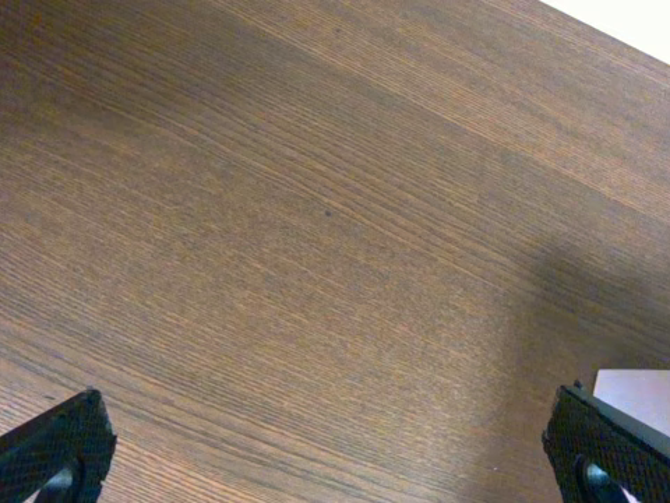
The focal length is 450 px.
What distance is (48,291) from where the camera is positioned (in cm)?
26.3

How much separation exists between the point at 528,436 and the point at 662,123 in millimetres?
279

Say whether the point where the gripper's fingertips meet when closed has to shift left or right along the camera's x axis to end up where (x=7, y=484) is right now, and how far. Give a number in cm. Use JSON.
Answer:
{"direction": "left", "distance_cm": 4.7}

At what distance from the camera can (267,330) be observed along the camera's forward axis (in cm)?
27.8

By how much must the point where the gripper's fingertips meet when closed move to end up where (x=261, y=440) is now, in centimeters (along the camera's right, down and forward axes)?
(-4.1, 7.6, 16.6)

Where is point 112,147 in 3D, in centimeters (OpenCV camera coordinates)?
(-14.4, -6.7, 29.1)

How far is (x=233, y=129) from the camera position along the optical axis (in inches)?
12.13

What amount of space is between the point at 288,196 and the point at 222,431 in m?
0.15

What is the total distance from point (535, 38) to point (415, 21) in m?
0.10

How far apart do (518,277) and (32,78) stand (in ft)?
1.16

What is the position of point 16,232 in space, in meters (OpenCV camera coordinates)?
(-0.191, -0.011, 0.268)

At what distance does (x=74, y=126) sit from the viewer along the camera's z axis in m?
0.29

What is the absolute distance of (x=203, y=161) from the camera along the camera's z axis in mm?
299

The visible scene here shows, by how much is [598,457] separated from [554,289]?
262 mm

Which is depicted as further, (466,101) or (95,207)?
(466,101)

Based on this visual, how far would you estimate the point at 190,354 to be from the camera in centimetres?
26.7

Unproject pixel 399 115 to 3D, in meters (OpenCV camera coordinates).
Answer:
(0.047, -0.100, 0.332)

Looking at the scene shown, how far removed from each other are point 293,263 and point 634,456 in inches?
9.24

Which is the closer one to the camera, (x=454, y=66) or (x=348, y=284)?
(x=348, y=284)

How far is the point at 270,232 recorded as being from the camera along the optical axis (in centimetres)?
29.4

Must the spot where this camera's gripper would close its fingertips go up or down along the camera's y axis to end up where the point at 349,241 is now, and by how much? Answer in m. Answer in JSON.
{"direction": "up", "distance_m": 0.041}

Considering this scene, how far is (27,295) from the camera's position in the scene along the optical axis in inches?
10.25

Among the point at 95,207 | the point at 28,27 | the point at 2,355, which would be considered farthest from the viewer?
the point at 28,27

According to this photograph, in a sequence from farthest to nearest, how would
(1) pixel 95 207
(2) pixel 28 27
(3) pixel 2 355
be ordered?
(2) pixel 28 27 > (1) pixel 95 207 > (3) pixel 2 355

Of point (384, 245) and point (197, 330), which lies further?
point (384, 245)

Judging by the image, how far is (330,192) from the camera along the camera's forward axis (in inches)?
12.12

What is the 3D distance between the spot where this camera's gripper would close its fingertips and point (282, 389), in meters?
0.18
